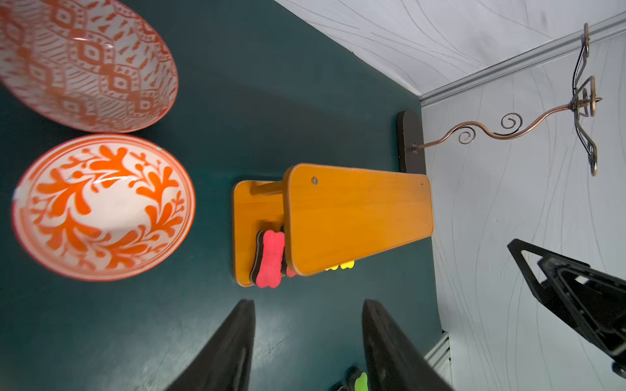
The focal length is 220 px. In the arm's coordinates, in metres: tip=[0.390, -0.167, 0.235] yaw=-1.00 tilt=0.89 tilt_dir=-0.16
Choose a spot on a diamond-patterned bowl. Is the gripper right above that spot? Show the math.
Diamond-patterned bowl: pixel (85, 61)
Going straight down, the gripper lands at: (191, 256)
Offset right in the picture ≈ -0.109 m
Offset up in the picture ≈ 0.183 m
Picture right, in the arm's axes = (cos(yaw), sin(yaw)) = (cos(-1.00), sin(-1.00)) = (0.540, -0.841)
Picture up, in the arm's axes = (-sin(yaw), cos(yaw)) = (0.841, 0.540)
Move = offset right × picture right + offset up × picture up = -0.109 × (0.540, -0.841) + 0.183 × (0.841, 0.540) = (0.095, 0.190) m
Goal = tip + move = (0.390, -0.167) + (0.095, 0.190) = (0.485, 0.023) m
Length of the move = √(0.095² + 0.190²) = 0.212 m
Lined up (within 0.02 m)? 0.212 ≥ 0.02, so no
